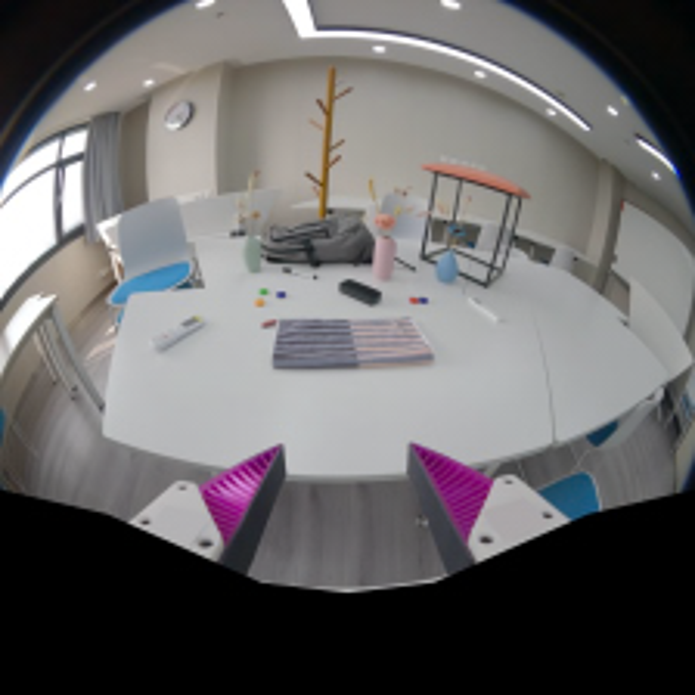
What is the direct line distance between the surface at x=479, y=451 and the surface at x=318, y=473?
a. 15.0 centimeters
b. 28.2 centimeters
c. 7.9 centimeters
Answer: b. 28.2 centimeters
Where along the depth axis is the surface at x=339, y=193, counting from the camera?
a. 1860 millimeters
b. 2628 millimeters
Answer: b. 2628 millimeters
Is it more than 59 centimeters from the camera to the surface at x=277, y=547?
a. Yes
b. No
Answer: a. Yes
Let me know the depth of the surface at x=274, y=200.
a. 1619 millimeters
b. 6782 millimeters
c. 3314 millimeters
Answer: a. 1619 millimeters
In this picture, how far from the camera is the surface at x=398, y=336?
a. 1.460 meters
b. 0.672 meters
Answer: b. 0.672 meters
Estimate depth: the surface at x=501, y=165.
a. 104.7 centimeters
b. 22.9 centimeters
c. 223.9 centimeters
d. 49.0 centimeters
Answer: c. 223.9 centimeters
